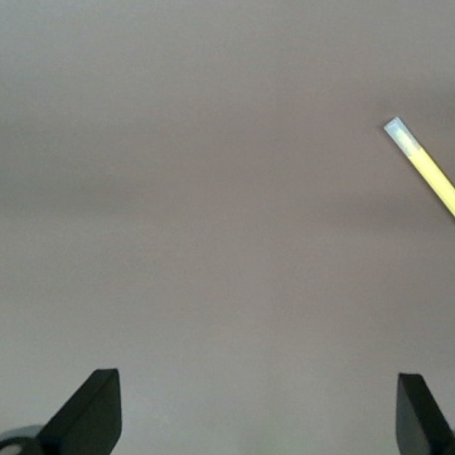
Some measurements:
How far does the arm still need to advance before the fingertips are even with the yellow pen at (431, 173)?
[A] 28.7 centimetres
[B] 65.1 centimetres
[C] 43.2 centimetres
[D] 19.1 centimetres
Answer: A
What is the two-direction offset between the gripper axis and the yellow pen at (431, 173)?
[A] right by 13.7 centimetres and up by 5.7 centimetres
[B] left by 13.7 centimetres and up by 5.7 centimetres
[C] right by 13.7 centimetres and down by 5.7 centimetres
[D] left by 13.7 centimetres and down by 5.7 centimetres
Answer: A
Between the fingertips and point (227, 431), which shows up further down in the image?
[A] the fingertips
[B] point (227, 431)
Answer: B
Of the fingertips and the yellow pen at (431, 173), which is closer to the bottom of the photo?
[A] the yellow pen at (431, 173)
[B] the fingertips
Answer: B
